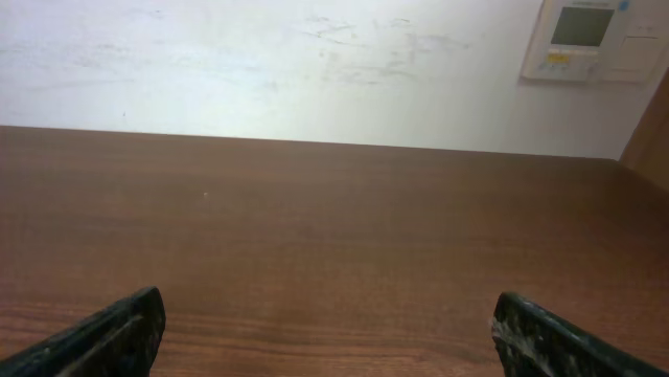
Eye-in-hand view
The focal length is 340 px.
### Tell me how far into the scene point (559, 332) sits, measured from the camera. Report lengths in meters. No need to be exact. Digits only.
0.07

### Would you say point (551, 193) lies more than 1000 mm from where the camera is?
no

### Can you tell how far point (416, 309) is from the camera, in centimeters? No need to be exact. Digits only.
31

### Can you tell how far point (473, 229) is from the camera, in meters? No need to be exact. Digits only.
0.42

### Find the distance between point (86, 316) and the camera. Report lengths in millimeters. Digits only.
282

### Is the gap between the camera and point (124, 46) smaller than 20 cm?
no

